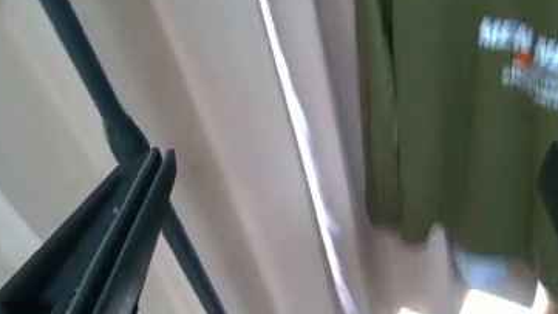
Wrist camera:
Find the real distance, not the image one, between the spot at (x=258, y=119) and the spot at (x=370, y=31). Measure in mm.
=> 187 millimeters.
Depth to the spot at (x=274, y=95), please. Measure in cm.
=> 65 centimeters.
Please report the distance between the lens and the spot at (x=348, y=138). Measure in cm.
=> 70 centimeters.
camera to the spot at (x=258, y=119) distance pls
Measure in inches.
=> 27 inches.
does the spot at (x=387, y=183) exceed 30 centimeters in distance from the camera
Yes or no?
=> Yes.
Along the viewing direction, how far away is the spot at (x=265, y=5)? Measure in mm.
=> 571 millimeters.
